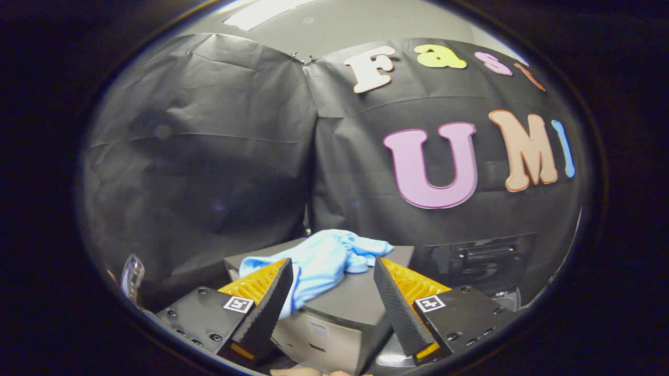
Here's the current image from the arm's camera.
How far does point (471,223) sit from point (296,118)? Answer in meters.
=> 0.713
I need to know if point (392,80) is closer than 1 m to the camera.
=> Yes
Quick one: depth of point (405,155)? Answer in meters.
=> 0.512
